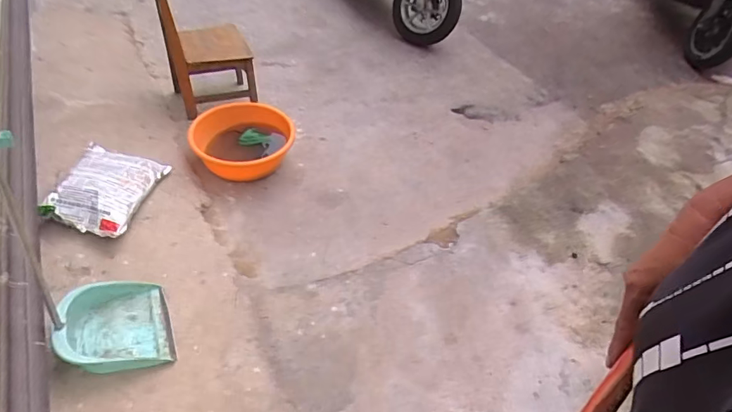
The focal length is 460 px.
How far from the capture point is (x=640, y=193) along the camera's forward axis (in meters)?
1.970

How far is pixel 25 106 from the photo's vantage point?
1.680m

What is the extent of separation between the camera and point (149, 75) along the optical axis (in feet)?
8.498

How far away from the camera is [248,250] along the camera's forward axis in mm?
1648

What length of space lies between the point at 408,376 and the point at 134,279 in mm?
849

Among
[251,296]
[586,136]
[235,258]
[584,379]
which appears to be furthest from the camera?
[586,136]

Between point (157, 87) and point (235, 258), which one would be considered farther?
point (157, 87)

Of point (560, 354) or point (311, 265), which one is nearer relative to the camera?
point (560, 354)

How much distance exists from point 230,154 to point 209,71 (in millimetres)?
598

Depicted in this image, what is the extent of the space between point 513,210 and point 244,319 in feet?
3.772

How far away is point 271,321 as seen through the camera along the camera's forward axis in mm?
1385

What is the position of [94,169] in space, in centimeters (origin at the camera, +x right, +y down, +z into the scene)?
(-101.6, -13.6, 170.2)

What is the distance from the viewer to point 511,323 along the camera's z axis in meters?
1.425

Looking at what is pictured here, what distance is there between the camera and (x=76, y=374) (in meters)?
1.143

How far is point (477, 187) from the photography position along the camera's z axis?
206.4 centimetres

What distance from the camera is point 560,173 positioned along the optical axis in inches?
81.68

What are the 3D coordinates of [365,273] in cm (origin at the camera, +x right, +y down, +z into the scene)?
(-0.3, 23.7, 159.9)

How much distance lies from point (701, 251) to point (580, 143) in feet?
7.376

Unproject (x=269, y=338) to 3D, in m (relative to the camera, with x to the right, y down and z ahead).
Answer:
(-0.284, 0.390, 1.338)

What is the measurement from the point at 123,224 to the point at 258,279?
0.484 metres

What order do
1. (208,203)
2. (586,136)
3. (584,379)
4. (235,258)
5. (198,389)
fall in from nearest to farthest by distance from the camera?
(198,389), (584,379), (235,258), (208,203), (586,136)

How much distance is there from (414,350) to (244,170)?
3.307 ft

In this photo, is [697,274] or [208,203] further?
[208,203]
